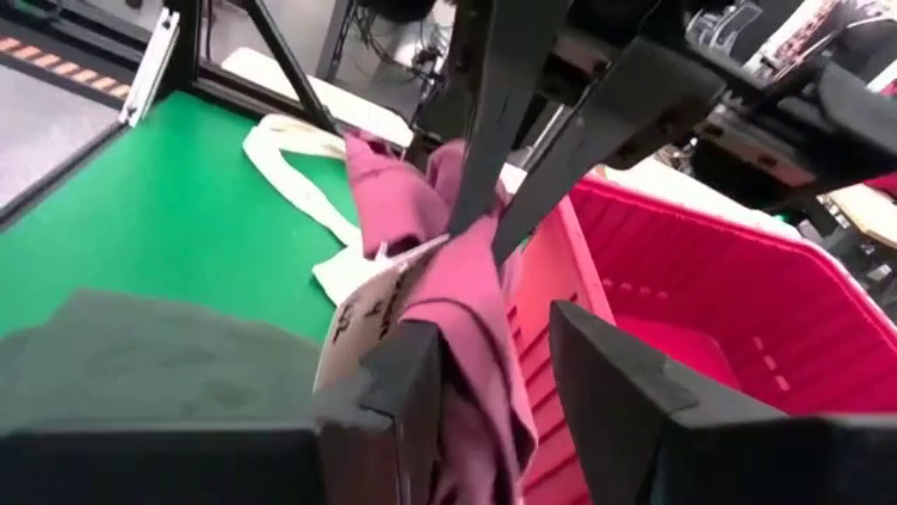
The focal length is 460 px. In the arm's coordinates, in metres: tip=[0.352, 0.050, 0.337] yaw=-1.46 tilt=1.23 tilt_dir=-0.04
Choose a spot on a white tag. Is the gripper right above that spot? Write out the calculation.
White tag: at (366, 314)
Going straight down, the gripper lands at: (489, 329)
Error right in the picture ~ -0.026 m
Error up in the picture ~ 0.012 m
Picture right, in the arm's axes = (cos(yaw), sin(yaw)) = (cos(-1.46), sin(-1.46)) = (0.111, -0.994)
Picture up, in the arm's axes = (-sin(yaw), cos(yaw)) = (0.994, 0.111)
Move = error right * picture right + error up * picture up = -0.026 * (0.111, -0.994) + 0.012 * (0.994, 0.111) = (0.009, 0.027) m
Target = tip + move = (0.352, 0.050) + (0.009, 0.027) = (0.361, 0.077) m
Distance to move = sqrt(0.009**2 + 0.027**2) = 0.028 m
Lined up (within 0.02 m)? 0.028 >= 0.02, so no
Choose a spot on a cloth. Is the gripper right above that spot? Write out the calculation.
Cloth: at (407, 202)
Going straight down, the gripper lands at: (489, 329)
Error right in the picture ~ -0.022 m
Error up in the picture ~ 0.048 m
Picture right, in the arm's axes = (cos(yaw), sin(yaw)) = (cos(-1.46), sin(-1.46)) = (0.111, -0.994)
Picture up, in the arm's axes = (-sin(yaw), cos(yaw)) = (0.994, 0.111)
Move = error right * picture right + error up * picture up = -0.022 * (0.111, -0.994) + 0.048 * (0.994, 0.111) = (0.045, 0.027) m
Target = tip + move = (0.352, 0.050) + (0.045, 0.027) = (0.397, 0.077) m
Distance to move = sqrt(0.045**2 + 0.027**2) = 0.052 m
Lined up (within 0.02 m)? 0.052 >= 0.02, so no
